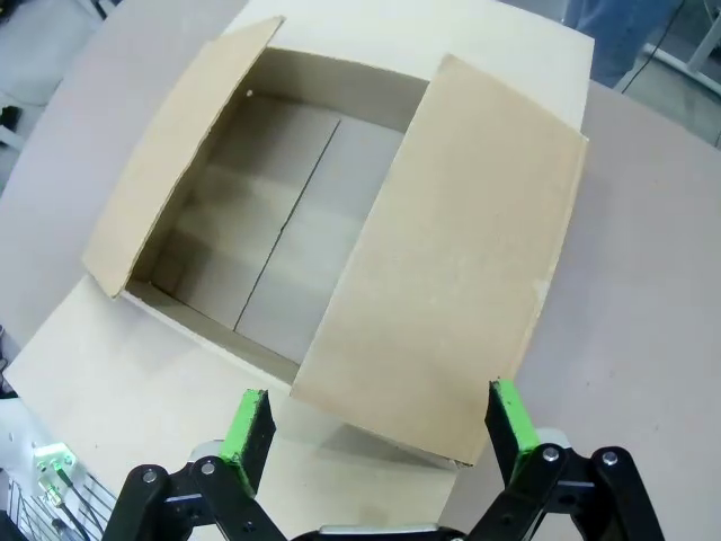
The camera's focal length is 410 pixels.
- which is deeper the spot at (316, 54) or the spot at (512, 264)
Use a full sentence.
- When the spot at (316, 54) and the spot at (512, 264) are compared by camera distance, the farther is the spot at (316, 54).
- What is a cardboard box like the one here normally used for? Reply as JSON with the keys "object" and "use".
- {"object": "cardboard box", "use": "storing, packing or shipping things"}
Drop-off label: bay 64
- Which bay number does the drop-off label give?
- The label gives bay 64.
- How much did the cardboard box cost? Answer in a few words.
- Can't tell from the photo.
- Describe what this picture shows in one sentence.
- An open, empty cardboard box sits on a pale surface, with two black gripper fingers with green tips reaching in from the bottom of the view.
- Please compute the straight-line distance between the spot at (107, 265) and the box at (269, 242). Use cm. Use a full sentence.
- Measured in 3D, the distance from the spot at (107, 265) to the box at (269, 242) is 16.4 cm.
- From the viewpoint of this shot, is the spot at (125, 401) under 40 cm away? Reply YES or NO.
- YES.
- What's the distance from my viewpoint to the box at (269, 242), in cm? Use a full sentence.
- Seen from the camera, the box at (269, 242) lies at a depth of 38.6 cm.
